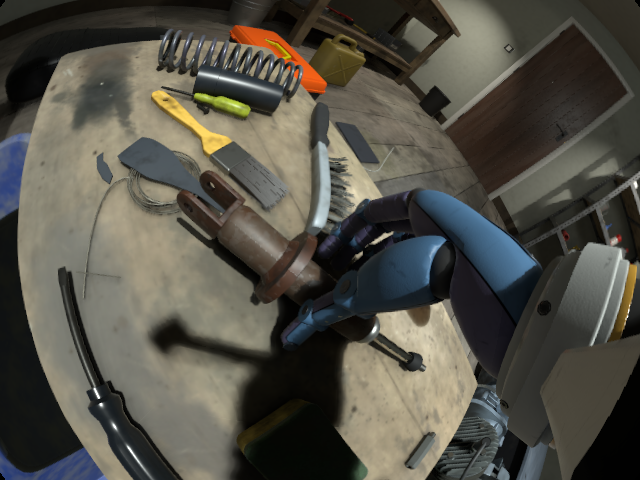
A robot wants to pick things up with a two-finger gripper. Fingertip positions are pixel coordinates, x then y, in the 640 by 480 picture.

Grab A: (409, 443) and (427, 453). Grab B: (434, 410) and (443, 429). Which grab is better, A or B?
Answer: A

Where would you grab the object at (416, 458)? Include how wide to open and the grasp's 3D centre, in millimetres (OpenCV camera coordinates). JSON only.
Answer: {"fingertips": [[401, 474], [433, 424]], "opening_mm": 78, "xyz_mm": [116, 246, 187]}

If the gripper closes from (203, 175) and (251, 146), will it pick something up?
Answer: Yes

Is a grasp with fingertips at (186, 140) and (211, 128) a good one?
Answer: Yes

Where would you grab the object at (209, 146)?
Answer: [[202, 172], [242, 141]]

